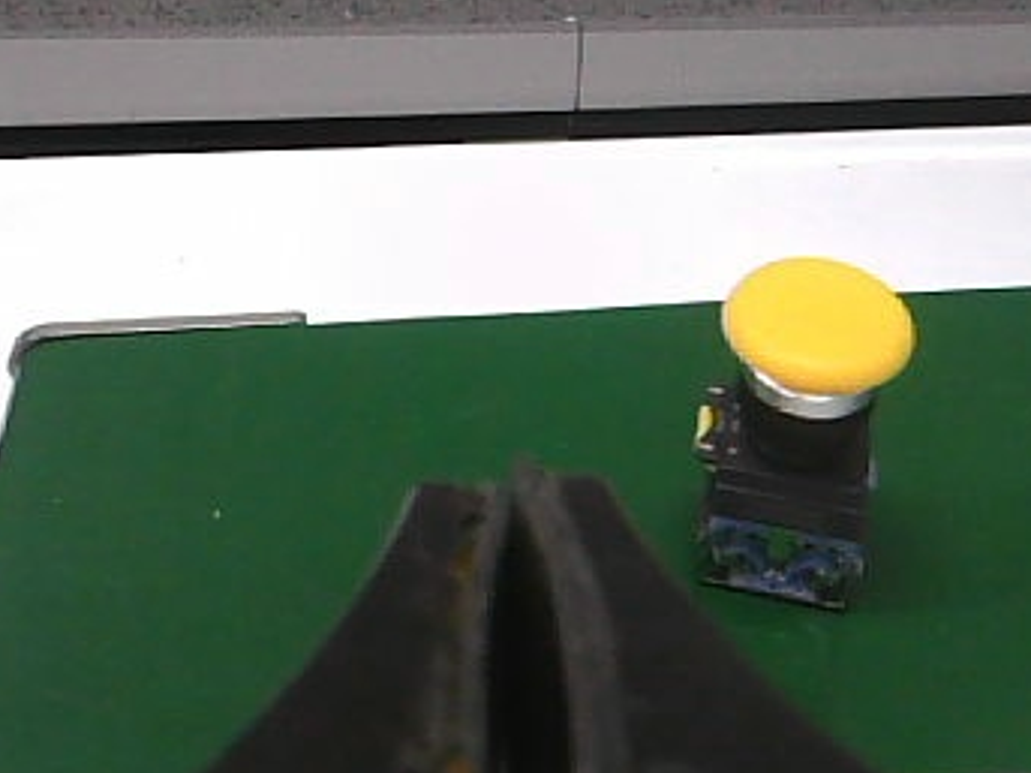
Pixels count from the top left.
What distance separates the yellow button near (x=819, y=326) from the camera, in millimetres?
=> The camera is 315 mm from the yellow button near (x=819, y=326).
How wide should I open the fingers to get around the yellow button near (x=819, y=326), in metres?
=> I'd estimate 0.040 m.
